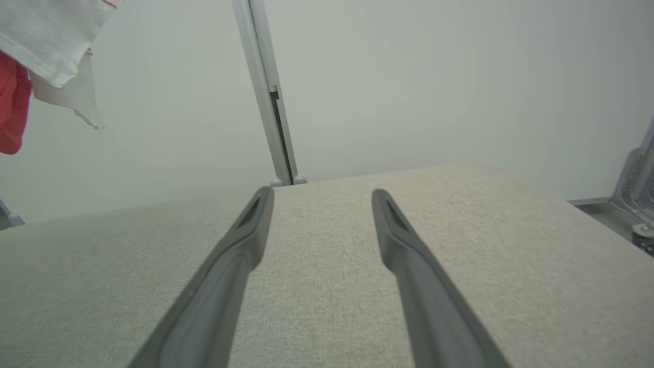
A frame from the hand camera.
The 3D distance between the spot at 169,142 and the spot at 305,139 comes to 37.8 cm.
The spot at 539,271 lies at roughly 21.9 cm from the camera.
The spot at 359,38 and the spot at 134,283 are 59.9 cm apart.
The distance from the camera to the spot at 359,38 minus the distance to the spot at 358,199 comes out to 19.8 cm.
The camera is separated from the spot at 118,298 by 24.7 cm.
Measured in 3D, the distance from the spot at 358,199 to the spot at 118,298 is 30.0 cm.
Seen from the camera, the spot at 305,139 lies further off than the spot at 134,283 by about 41.4 cm.
